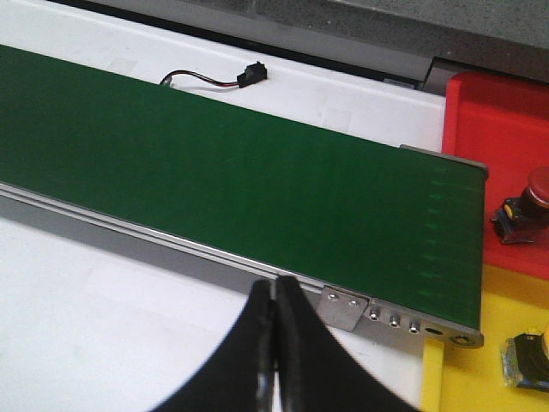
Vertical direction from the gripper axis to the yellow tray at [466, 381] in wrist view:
Down.
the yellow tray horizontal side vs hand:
Right.
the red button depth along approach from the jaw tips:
240 mm.
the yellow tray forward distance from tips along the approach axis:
167 mm.
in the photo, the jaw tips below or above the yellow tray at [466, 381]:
Above.
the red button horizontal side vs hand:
Right.
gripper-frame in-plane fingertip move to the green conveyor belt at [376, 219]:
Right by 79 mm and down by 65 mm.
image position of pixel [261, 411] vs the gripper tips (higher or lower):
Lower.
